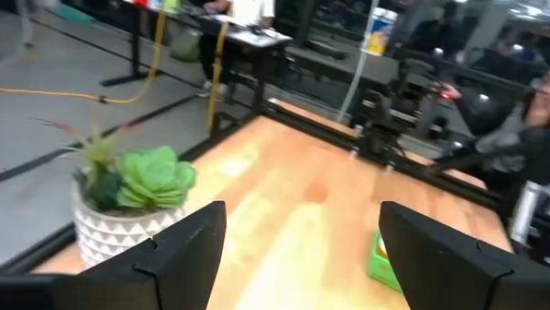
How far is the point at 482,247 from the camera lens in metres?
0.066

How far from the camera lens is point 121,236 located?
12.82 inches

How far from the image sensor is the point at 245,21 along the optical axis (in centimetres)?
256.6

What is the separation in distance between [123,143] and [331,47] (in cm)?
162.2

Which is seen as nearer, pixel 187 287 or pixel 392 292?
pixel 187 287

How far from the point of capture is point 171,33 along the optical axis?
12.791 ft

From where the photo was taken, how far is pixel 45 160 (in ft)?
5.927

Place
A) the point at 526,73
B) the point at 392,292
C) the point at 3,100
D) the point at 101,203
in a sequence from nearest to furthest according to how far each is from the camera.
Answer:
1. the point at 101,203
2. the point at 392,292
3. the point at 3,100
4. the point at 526,73

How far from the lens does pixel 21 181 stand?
1618 mm

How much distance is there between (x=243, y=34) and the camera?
2244 millimetres

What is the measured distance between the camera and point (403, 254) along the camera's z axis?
0.292ft

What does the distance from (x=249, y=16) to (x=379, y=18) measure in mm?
1382

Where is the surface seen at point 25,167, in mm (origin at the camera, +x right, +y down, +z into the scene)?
(-1460, 73, 1715)

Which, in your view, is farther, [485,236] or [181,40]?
[181,40]

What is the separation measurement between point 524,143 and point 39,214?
6.509ft

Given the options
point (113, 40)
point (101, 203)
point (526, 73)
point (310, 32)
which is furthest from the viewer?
point (113, 40)

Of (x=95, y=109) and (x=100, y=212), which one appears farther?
(x=95, y=109)

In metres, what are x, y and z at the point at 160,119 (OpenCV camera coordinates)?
(-0.984, -0.305, 2.565)

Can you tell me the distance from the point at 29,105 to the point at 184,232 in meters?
2.860

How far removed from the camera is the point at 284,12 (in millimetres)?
3129

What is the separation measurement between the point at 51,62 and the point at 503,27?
4557 millimetres

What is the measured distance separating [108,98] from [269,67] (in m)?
1.456

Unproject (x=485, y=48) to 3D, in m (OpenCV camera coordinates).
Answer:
(2.203, -1.111, 3.116)
